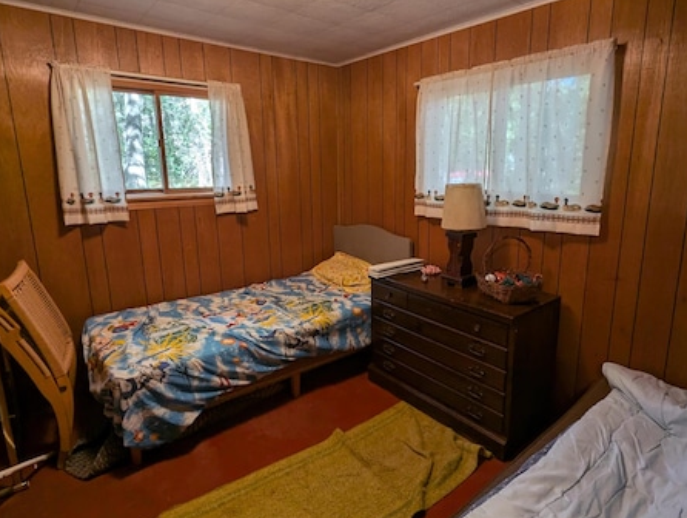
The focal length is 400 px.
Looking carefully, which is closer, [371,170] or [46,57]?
[46,57]

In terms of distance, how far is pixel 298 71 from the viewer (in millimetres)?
3432

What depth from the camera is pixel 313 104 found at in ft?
11.7

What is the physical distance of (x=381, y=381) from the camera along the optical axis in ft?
9.22

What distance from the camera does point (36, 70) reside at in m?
2.53

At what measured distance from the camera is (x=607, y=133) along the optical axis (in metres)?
1.90

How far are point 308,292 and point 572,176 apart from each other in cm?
202

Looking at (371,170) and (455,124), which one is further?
(371,170)

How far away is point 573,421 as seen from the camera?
162 cm

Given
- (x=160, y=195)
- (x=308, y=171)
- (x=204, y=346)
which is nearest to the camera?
(x=204, y=346)

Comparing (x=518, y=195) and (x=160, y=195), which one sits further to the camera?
(x=160, y=195)

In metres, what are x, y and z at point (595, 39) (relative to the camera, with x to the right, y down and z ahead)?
(1.30, -1.13, 1.90)

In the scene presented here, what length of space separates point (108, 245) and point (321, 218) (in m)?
1.65

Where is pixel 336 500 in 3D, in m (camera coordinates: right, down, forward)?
(-0.02, 1.09, 1.90)

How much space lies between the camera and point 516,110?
2250 mm

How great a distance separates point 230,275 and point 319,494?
75.5 inches

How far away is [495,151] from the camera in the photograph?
2.39 metres

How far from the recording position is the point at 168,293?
3.15 metres

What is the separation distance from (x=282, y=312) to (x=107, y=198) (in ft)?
4.42

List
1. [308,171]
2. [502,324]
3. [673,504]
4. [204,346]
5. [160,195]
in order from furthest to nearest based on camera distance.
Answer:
[308,171], [160,195], [204,346], [502,324], [673,504]

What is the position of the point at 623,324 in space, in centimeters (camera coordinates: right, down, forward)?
(149, 35, 201)

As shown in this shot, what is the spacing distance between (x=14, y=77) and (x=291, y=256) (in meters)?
2.12

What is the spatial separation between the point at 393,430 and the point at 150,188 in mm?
2329
